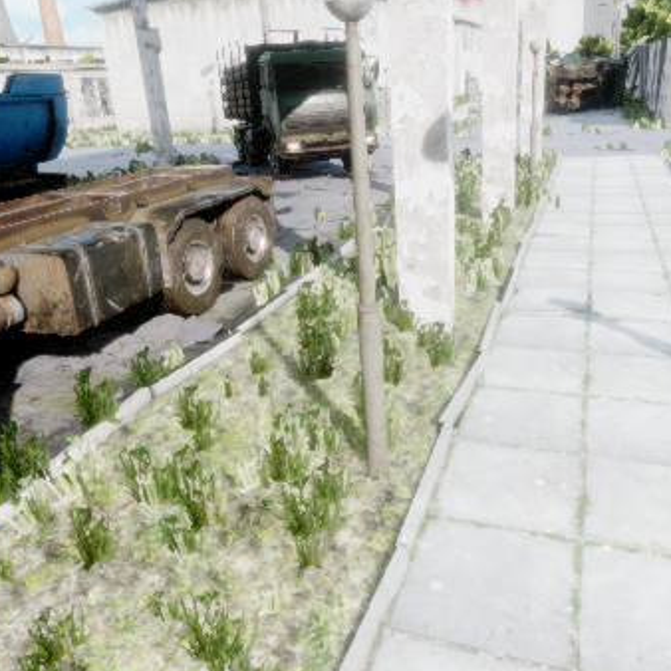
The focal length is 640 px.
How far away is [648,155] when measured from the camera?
19483 mm

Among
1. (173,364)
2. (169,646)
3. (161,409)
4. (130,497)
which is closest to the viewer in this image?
(169,646)

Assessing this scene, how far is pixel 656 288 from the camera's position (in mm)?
8196

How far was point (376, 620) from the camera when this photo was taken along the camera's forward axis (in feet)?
11.2

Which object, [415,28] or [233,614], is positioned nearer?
[233,614]

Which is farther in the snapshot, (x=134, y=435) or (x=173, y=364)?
(x=173, y=364)

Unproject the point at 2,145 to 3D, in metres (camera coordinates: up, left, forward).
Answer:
(3.43, 5.96, 11.52)

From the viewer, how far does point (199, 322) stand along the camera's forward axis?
8088 mm

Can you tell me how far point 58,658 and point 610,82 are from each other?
151ft

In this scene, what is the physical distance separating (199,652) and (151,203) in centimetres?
628

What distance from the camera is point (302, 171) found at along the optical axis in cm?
2075

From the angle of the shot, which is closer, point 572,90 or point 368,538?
point 368,538

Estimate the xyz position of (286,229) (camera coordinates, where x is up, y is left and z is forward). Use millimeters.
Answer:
(2227, 990, 13141)

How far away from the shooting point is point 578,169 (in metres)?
17.8

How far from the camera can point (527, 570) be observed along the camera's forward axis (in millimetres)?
3842

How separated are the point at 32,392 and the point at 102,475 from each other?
88.5 inches

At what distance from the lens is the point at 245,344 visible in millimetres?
7492

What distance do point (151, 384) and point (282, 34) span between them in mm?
34854

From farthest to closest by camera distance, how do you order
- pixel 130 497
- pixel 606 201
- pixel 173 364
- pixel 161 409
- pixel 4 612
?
pixel 606 201 > pixel 173 364 > pixel 161 409 > pixel 130 497 > pixel 4 612

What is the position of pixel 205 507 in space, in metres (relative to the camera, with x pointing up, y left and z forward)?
(-1.17, 0.89, 4.47)

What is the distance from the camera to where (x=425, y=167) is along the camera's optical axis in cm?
673

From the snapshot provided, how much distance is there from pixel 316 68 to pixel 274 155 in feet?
11.2

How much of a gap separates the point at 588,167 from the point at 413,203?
43.8 ft
